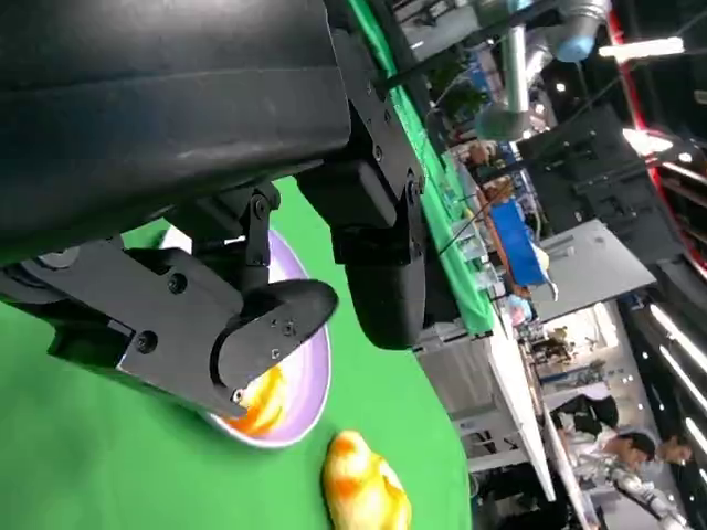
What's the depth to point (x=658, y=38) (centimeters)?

435.3 cm

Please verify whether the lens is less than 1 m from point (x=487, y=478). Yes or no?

No

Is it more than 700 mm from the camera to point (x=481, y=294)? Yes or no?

Yes

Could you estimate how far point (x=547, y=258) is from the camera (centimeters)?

115.8 cm

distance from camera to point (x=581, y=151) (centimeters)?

224.4 cm

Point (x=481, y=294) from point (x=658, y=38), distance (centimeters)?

482.2 cm

